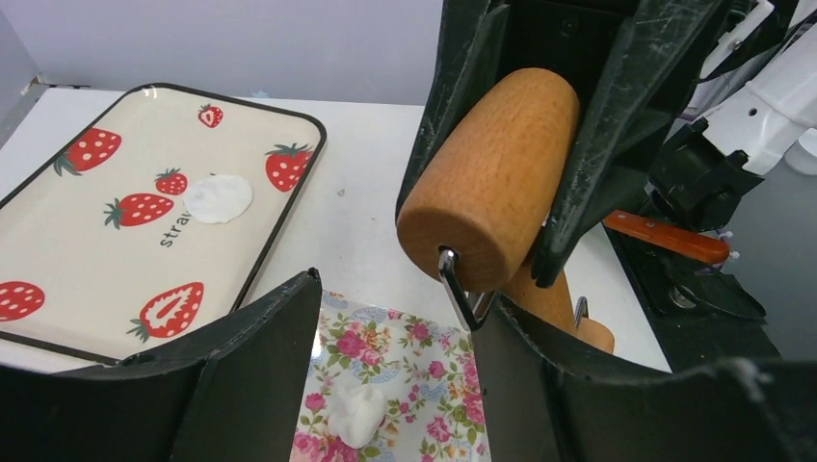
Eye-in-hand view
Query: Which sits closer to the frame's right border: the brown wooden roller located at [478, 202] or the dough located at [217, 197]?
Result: The brown wooden roller
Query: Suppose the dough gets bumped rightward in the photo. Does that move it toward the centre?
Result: Yes
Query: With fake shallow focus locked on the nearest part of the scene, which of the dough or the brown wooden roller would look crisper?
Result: The brown wooden roller
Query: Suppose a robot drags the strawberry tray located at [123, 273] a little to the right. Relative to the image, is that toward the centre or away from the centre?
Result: Toward the centre
